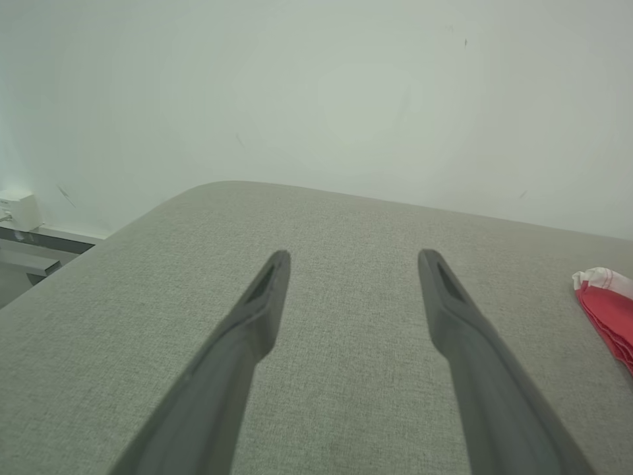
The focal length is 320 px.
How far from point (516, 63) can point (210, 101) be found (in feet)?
1.869

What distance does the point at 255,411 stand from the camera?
0.202 meters

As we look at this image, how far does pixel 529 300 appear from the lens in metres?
0.283

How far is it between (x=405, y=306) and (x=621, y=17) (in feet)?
2.026

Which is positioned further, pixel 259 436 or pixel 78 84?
pixel 78 84

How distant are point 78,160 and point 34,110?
5.33 inches

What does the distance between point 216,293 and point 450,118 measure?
20.42 inches

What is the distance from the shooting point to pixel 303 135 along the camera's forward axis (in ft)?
2.127

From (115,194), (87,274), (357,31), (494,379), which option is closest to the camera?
(494,379)

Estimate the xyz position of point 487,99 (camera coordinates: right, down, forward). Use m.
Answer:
(0.307, -0.250, 0.550)

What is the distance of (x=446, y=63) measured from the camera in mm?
543

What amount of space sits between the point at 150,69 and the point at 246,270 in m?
0.564

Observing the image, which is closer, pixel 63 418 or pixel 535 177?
pixel 63 418

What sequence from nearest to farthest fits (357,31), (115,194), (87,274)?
(87,274), (357,31), (115,194)

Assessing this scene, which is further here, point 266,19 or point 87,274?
point 266,19

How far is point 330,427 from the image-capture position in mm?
196

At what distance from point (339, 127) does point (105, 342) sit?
522mm

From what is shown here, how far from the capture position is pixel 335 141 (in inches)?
25.22

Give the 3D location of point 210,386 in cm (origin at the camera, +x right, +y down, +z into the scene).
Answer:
(-2.1, 3.0, 6.4)

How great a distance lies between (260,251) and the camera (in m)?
0.341

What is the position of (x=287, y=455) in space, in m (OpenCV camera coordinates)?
(-0.017, 0.128, 0.183)

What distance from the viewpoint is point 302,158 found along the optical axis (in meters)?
0.668

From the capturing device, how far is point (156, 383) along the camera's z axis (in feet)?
0.697
